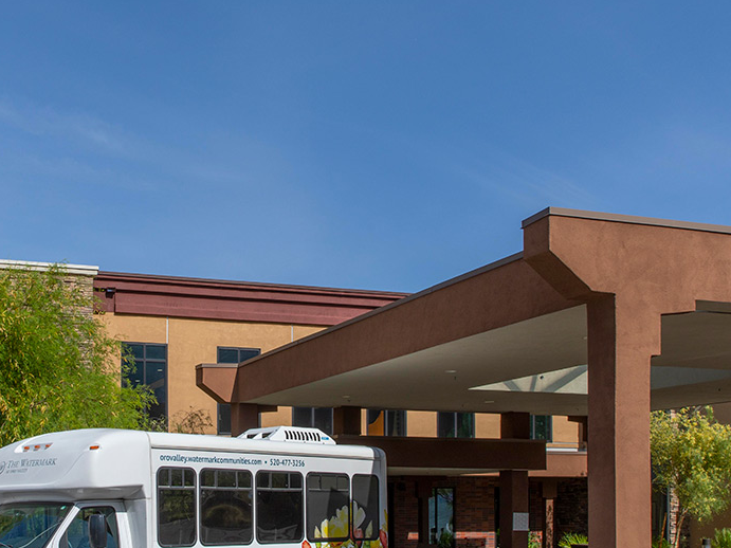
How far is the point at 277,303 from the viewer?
3157 centimetres

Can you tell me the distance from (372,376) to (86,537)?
29.9ft

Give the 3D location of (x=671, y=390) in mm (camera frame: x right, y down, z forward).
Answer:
(7163, 2750, 27314)

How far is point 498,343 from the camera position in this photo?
709 inches

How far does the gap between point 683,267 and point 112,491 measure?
757 cm

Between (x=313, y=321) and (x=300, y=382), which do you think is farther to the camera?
(x=313, y=321)

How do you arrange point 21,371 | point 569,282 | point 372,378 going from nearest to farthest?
1. point 569,282
2. point 21,371
3. point 372,378

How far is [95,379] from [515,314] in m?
9.60

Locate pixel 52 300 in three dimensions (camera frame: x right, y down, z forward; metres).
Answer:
(-6.09, 0.53, 21.58)

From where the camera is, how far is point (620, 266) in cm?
1368

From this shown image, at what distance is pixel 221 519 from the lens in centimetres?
1497

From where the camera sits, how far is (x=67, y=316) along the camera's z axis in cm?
2167

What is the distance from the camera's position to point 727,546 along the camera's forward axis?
32528mm

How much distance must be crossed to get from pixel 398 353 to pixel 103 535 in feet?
22.2

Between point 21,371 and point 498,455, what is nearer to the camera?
point 21,371

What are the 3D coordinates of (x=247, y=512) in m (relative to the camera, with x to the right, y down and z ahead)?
(-1.62, 3.26, 15.39)

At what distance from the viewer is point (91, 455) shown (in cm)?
1357

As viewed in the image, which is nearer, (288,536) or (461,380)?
(288,536)

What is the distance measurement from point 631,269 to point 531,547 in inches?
829

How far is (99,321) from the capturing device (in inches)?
1071

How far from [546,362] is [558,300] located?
6686 millimetres

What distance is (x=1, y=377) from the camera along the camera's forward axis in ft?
60.8

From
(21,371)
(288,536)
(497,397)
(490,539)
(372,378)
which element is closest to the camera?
(288,536)
